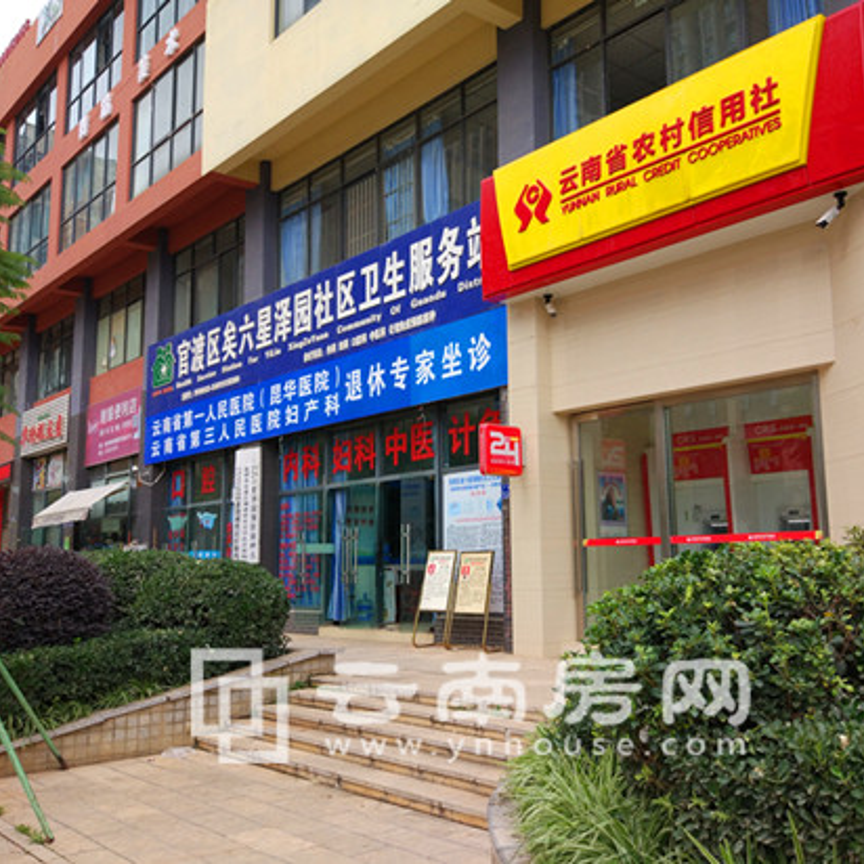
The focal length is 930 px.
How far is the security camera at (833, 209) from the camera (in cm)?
847.4
